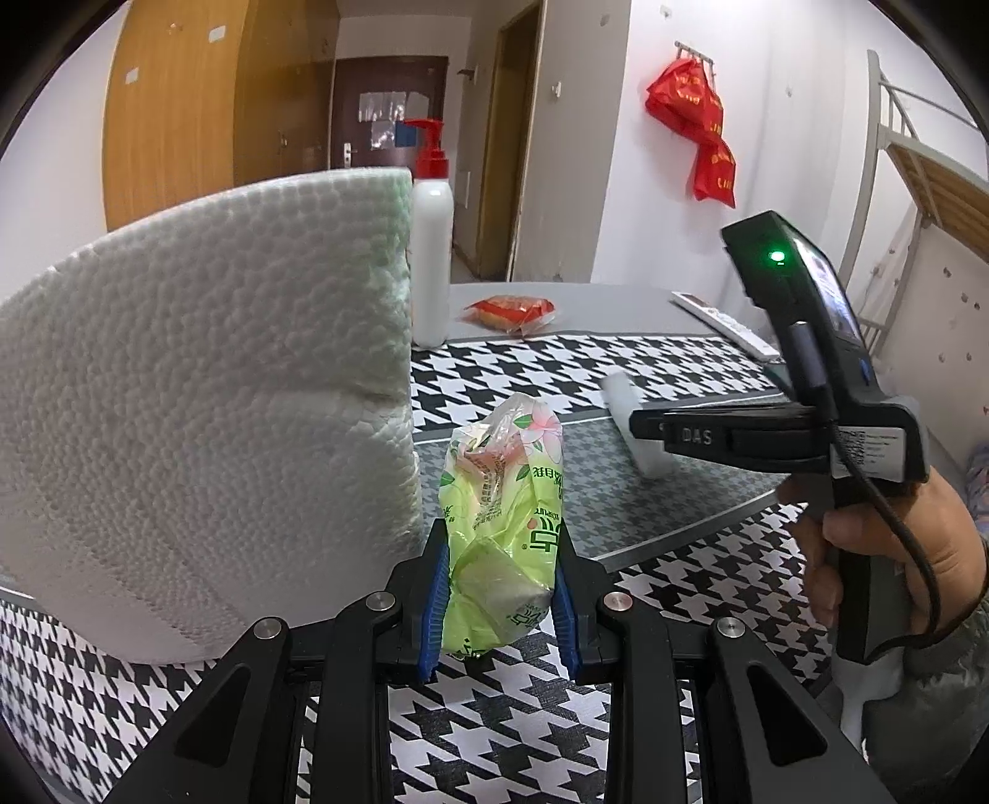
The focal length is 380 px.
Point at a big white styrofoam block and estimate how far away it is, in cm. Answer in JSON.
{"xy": [207, 459], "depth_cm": 6.1}
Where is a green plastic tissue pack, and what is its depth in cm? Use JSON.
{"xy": [502, 473], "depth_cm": 11.6}
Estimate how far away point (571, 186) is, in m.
1.311
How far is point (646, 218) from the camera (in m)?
1.202
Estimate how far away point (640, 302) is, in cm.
49.1
